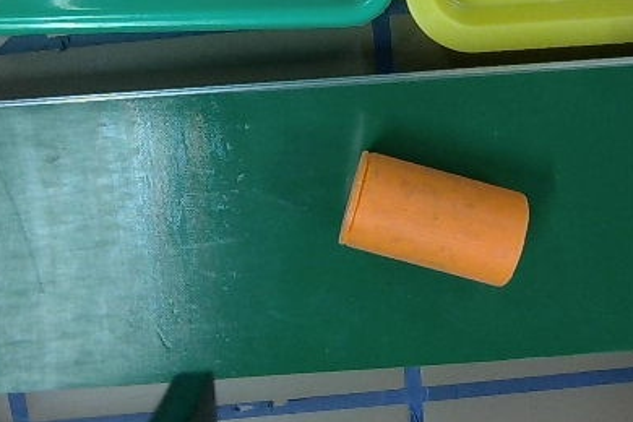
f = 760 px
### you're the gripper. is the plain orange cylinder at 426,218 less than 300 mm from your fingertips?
yes

